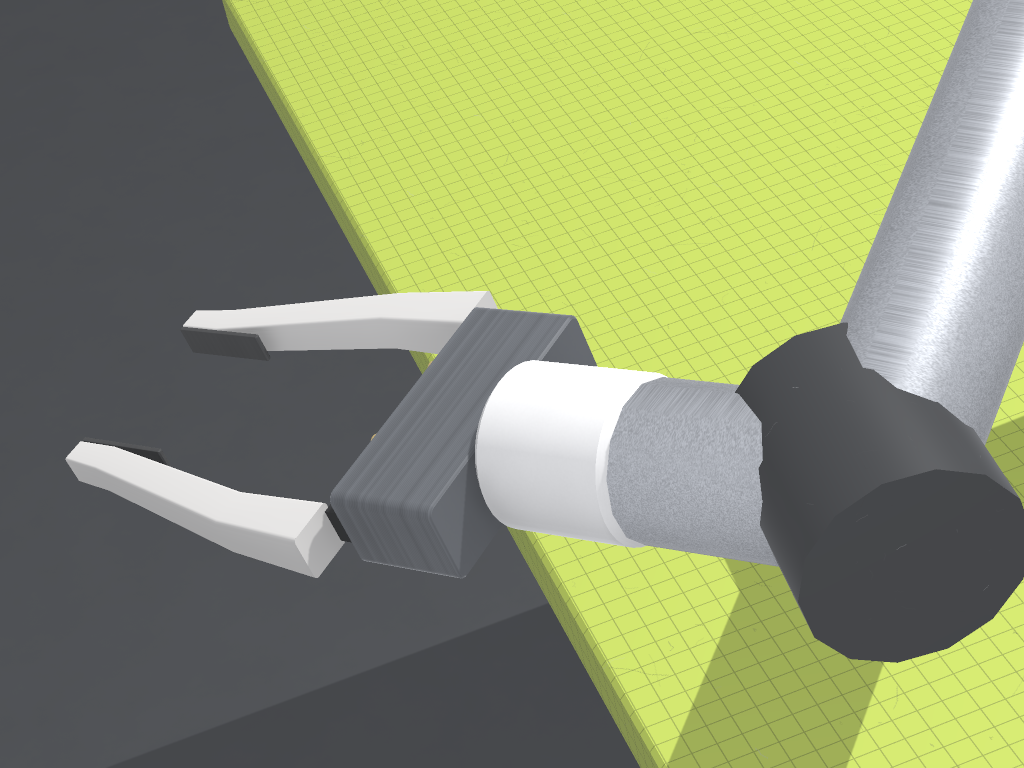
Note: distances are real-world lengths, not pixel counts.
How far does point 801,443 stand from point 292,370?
60.73 inches

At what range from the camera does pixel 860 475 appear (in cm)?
54.5

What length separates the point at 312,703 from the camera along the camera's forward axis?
67.29 inches

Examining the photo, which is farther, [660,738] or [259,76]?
[259,76]

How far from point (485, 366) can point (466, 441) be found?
0.04m

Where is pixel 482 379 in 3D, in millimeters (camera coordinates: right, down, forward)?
(-9, -1, 663)

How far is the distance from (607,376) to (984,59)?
5.55 inches

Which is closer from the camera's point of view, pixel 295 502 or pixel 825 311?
pixel 295 502

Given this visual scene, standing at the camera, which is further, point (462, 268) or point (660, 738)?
point (462, 268)

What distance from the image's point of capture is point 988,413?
58.3 cm

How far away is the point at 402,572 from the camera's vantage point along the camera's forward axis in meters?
1.82

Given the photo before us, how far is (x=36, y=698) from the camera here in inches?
69.77

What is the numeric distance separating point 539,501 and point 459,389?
0.06m

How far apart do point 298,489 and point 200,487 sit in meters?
1.25

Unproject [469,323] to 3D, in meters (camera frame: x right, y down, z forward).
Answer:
(-0.014, -0.019, 0.689)

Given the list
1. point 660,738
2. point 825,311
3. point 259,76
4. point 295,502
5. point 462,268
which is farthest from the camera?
point 259,76

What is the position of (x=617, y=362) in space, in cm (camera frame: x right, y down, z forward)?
(4.4, -0.9, 90.4)

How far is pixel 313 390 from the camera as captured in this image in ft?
6.72

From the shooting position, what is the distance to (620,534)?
61.9cm

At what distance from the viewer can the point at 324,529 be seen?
0.66 metres

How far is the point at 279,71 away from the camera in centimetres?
117.0

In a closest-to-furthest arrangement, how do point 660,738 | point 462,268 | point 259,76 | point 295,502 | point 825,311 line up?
point 295,502 < point 660,738 < point 825,311 < point 462,268 < point 259,76

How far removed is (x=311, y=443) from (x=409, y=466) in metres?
1.35
